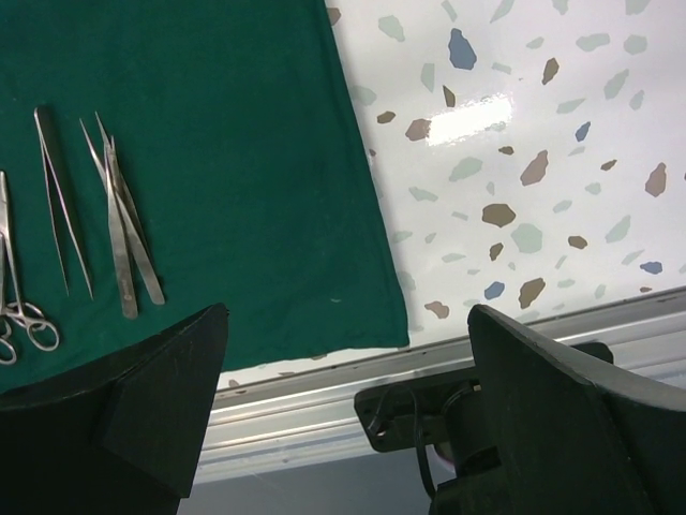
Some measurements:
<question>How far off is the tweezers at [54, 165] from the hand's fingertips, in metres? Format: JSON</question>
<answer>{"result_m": 0.219}</answer>
